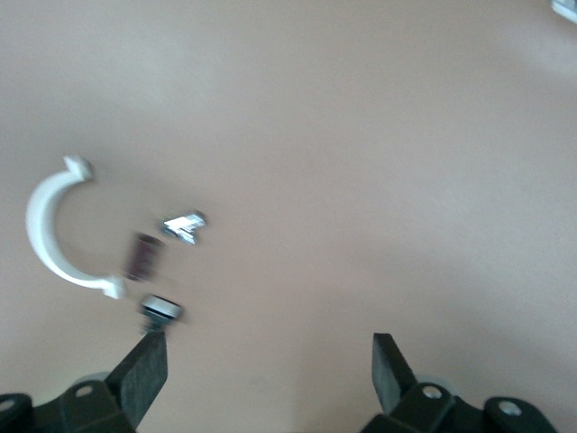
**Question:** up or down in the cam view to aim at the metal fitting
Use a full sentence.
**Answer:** It has to go up to point at the metal fitting.

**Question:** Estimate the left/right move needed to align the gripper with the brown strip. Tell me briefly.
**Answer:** My estimate is 7.6 in left.

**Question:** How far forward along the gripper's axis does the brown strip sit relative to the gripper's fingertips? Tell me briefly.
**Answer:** 12.4 in in the pointing direction.

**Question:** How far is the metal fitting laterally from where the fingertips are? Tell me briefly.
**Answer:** 5.3 in left or so.

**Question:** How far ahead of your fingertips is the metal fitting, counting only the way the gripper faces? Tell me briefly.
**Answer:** It's 12.6 in.

